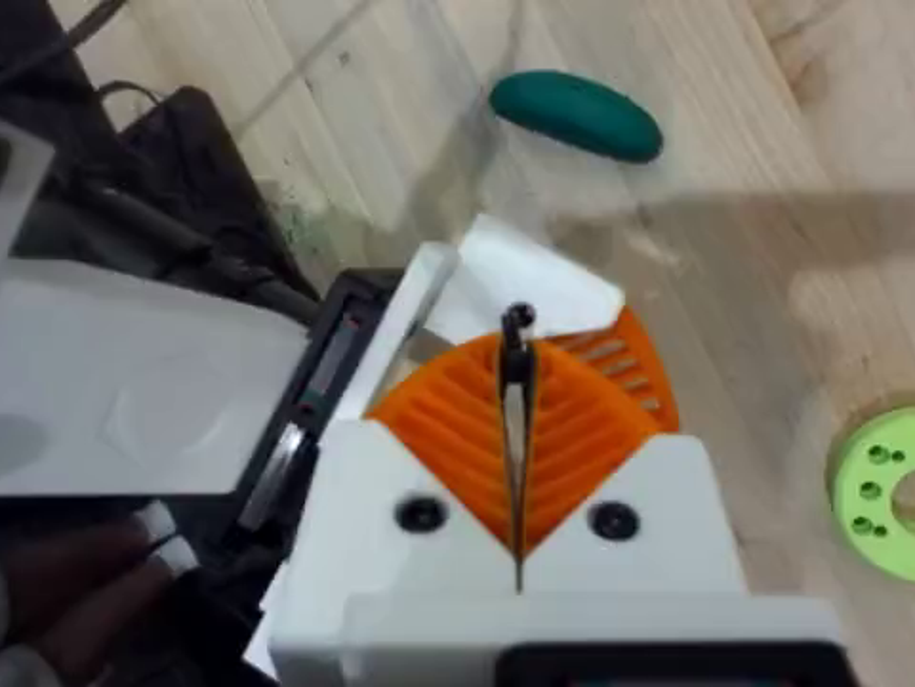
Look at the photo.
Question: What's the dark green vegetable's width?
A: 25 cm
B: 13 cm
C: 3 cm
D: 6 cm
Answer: C: 3 cm

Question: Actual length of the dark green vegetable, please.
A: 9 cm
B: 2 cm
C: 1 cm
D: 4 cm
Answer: A: 9 cm

